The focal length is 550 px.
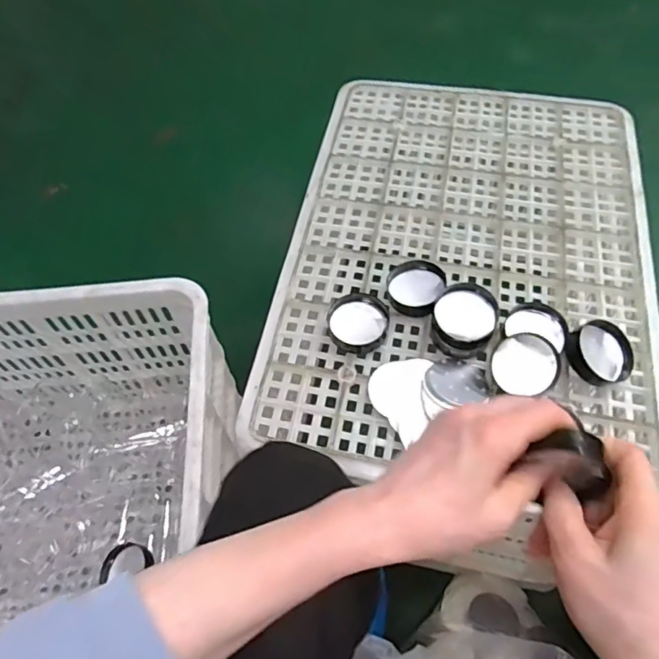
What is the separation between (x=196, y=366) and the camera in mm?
612

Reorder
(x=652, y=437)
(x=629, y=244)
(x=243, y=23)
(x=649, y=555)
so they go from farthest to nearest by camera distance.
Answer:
(x=243, y=23), (x=629, y=244), (x=652, y=437), (x=649, y=555)

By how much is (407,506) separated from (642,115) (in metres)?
1.289

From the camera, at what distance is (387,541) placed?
1.042 feet

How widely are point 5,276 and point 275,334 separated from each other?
3.118 ft

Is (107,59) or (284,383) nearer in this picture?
(284,383)

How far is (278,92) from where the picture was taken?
6.950 feet

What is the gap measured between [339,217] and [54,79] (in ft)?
4.990

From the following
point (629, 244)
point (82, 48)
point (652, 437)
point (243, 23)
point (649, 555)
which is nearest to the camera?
point (649, 555)

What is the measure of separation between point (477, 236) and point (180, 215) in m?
1.715

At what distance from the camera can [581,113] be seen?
751 mm

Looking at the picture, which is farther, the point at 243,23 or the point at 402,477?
the point at 243,23

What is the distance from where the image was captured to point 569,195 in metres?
0.679

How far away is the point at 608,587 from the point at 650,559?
0.029 metres

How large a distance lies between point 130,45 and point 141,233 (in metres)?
0.655

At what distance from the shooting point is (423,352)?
571mm

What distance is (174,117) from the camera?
2008 millimetres

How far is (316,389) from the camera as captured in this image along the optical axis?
0.557 m

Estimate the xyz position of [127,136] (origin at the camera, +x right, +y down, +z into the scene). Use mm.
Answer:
(-706, -673, 1922)

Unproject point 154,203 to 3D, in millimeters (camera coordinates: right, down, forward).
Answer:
(-663, -477, 2080)

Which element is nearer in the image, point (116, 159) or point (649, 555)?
point (649, 555)

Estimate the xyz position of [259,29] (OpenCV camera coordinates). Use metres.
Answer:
(-0.261, -1.123, 2.057)

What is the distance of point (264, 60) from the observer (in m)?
2.084
